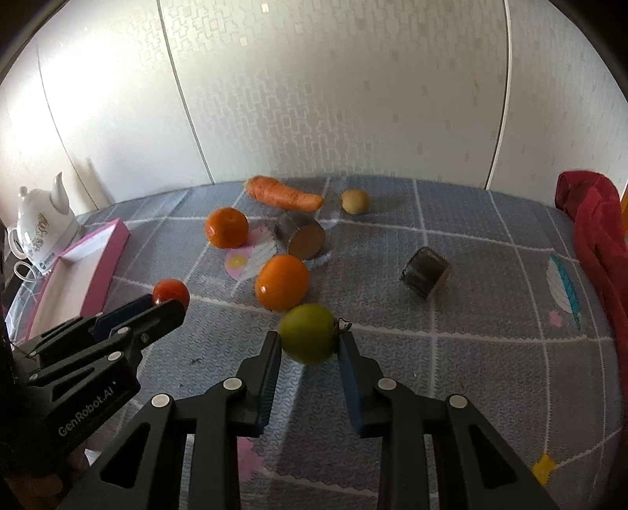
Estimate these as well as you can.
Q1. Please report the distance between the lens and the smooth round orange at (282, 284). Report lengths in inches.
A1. 6.2 inches

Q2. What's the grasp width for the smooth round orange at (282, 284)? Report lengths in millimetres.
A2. 35 millimetres

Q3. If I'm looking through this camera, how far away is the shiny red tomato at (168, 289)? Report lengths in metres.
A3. 0.145 metres

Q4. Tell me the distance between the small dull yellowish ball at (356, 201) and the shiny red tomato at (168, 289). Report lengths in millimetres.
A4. 178 millimetres

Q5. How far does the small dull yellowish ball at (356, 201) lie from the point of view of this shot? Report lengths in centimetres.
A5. 21.9 centimetres

